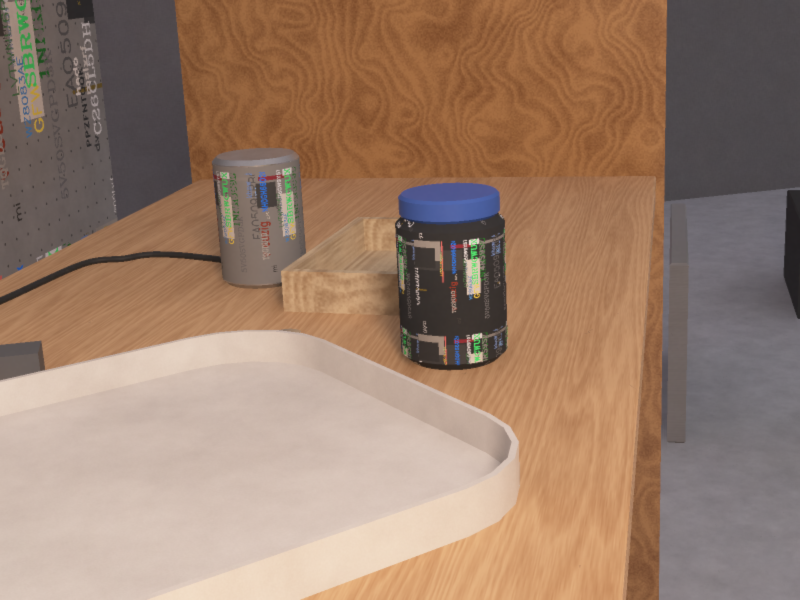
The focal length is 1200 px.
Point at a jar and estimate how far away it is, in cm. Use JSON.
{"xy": [451, 275], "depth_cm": 77.5}
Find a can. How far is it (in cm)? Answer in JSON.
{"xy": [258, 215], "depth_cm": 100.1}
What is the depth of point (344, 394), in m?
0.756
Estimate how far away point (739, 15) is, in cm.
462.4
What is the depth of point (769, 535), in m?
2.057
